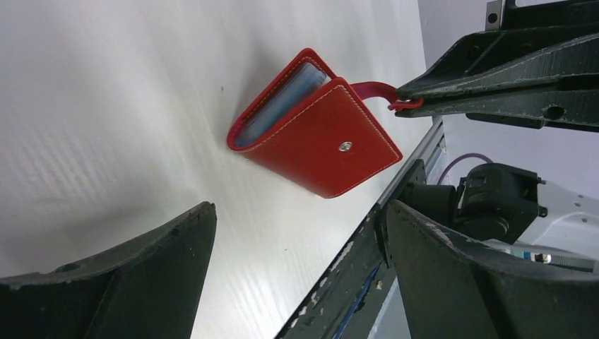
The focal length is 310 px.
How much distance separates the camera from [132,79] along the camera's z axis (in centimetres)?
13.9

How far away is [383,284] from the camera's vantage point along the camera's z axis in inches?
14.42

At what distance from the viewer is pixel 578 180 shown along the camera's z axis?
567 mm

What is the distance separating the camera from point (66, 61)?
11.9cm

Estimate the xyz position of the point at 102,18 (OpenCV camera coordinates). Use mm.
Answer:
(-86, -65, 129)

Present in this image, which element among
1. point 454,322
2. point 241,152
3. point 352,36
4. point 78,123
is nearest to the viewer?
point 454,322

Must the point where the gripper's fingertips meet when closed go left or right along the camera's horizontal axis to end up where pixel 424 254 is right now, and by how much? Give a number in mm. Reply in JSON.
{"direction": "right", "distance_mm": 42}

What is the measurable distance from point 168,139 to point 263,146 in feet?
0.167

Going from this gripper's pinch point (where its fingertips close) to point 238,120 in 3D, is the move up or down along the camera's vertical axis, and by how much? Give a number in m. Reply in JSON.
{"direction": "up", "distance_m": 0.048}

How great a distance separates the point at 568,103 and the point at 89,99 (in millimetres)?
229

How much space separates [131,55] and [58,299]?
0.391 ft

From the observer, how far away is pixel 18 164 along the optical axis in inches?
4.22

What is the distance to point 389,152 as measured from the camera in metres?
0.205

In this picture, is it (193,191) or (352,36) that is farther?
(352,36)

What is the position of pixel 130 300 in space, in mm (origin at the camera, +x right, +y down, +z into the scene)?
(-43, 32, 75)

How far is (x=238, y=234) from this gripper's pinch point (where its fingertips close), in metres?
0.060

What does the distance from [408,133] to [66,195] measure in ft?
1.422

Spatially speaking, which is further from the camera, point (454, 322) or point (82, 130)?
point (82, 130)

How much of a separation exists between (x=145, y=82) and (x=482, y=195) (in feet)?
1.124

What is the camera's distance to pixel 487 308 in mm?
67

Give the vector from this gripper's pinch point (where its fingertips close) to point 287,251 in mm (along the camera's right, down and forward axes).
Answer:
(-10, 42, 79)

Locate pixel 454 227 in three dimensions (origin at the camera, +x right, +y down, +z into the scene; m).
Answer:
(0.181, 0.069, 0.365)

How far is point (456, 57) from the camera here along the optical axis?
19.5cm

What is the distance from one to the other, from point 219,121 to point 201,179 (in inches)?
1.42

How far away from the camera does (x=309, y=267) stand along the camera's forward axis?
0.825 feet

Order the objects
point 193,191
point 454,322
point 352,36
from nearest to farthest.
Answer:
point 454,322, point 193,191, point 352,36

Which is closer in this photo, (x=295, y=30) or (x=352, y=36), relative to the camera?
(x=295, y=30)
